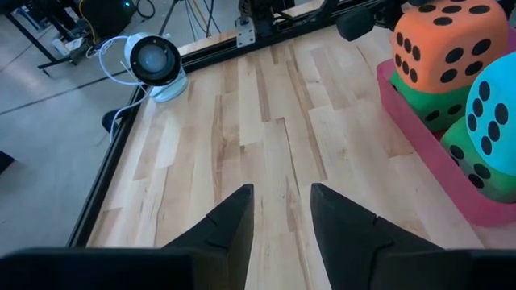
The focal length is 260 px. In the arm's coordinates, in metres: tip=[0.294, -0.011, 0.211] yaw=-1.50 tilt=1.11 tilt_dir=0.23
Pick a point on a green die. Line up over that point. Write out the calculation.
Green die: at (495, 184)
Going straight down, the gripper lands: below the picture
Offset right in the picture ≈ 0.165 m
Offset up in the picture ≈ 0.077 m
Picture right, in the arm's axes = (cos(yaw), sin(yaw)) = (cos(-1.50), sin(-1.50)) = (0.071, -0.997)
Picture up, in the arm's axes = (-sin(yaw), cos(yaw)) = (0.997, 0.071)
Move = offset right * picture right + offset up * picture up = 0.165 * (0.071, -0.997) + 0.077 * (0.997, 0.071) = (0.088, -0.159) m
New position = tip + move = (0.294, -0.011) + (0.088, -0.159) = (0.382, -0.170) m
Length of the move = sqrt(0.088^2 + (-0.159)^2) = 0.182 m
Lined up before moving (within 0.02 m)? 0.182 >= 0.02, so no
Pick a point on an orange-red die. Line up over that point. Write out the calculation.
Orange-red die: at (450, 31)
Going straight down, the gripper lands: below the picture
Offset right in the picture ≈ 0.163 m
Offset up in the picture ≈ 0.197 m
Picture right, in the arm's axes = (cos(yaw), sin(yaw)) = (cos(-1.50), sin(-1.50)) = (0.071, -0.997)
Picture up, in the arm's axes = (-sin(yaw), cos(yaw)) = (0.997, 0.071)
Move = offset right * picture right + offset up * picture up = 0.163 * (0.071, -0.997) + 0.197 * (0.997, 0.071) = (0.208, -0.149) m
New position = tip + move = (0.294, -0.011) + (0.208, -0.149) = (0.502, -0.160) m
Length of the move = sqrt(0.208^2 + (-0.149)^2) = 0.256 m
Lined up before moving (within 0.02 m)? 0.256 >= 0.02, so no
